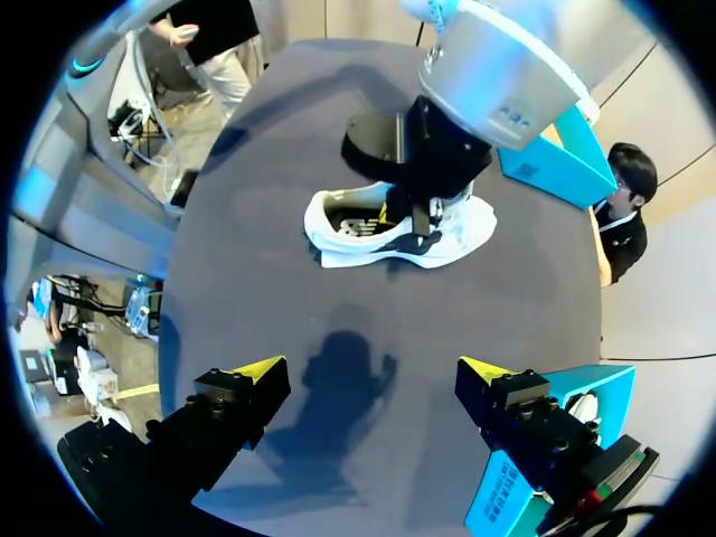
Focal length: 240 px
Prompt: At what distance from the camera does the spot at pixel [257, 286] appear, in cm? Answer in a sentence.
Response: The depth of the spot at pixel [257, 286] is 33.4cm.

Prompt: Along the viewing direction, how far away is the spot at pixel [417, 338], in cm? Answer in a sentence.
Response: Looking through the camera, the spot at pixel [417, 338] is about 33.9cm away.

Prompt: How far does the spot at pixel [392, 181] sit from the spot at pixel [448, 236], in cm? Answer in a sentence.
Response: Between the spot at pixel [448, 236] and the spot at pixel [392, 181], the distance is 15.7cm.

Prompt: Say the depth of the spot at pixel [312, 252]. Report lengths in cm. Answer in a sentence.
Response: From the viewpoint of this photo, the spot at pixel [312, 252] is 35.2cm away.

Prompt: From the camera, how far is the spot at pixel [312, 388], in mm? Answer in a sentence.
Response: From where the picture was taken, the spot at pixel [312, 388] is about 312mm away.

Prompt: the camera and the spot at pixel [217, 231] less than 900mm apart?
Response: Yes.

